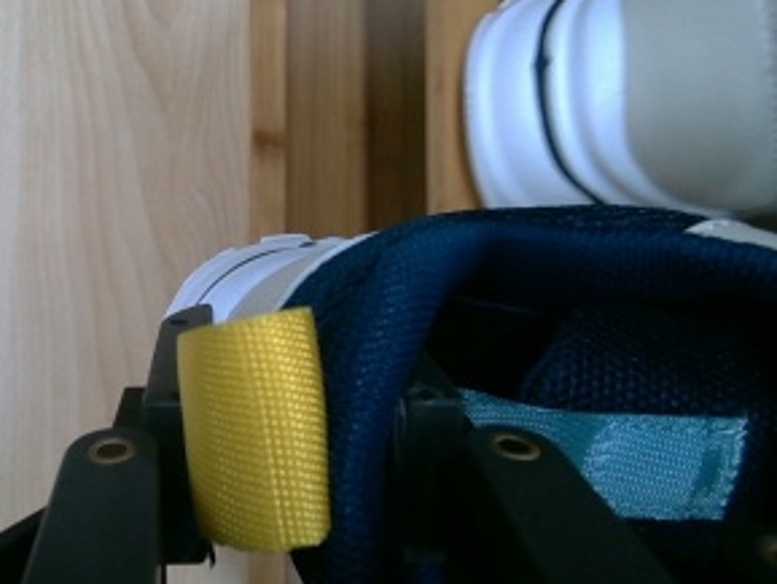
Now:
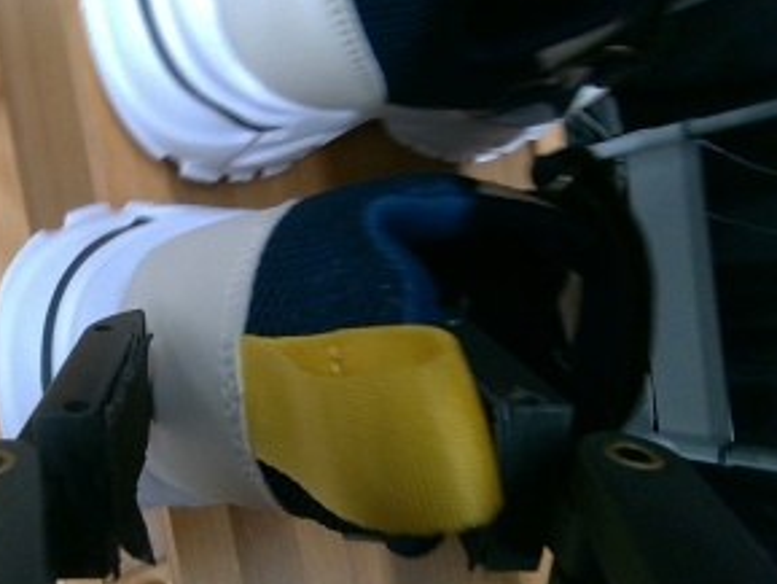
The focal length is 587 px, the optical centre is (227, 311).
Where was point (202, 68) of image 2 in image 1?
[591, 160]
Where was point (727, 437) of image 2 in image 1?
out of view
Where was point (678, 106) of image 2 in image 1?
out of view
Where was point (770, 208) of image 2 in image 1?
out of view
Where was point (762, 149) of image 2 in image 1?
out of view
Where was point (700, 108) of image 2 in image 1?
out of view
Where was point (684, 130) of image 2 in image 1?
out of view
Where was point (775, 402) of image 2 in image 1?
out of view
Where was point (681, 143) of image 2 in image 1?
out of view
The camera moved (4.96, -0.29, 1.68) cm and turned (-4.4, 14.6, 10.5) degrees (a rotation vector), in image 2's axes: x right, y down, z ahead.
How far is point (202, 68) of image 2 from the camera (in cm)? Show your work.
Same point in image 1: (591, 160)
Lens distortion: small
With the camera's turn undone = (591, 160) rotated by (4.4, -14.6, -10.5) degrees = (382, 84)
Shift in x = 382 - 202 = 180 px
Pixels from centre = 382 - 227 = 155 px
Depth = (focal length * move right - pixels from centre * move ahead) / shift = (587 * 4.96 - 155 * 1.68) / 180 = (2911.52 - 260.4) / 180 = 2651.12 / 180 = 14.7 cm
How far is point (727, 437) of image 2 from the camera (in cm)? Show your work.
Same point in image 1: out of view, so can't triangulate
Estimated depth ≈ 147.2 cm
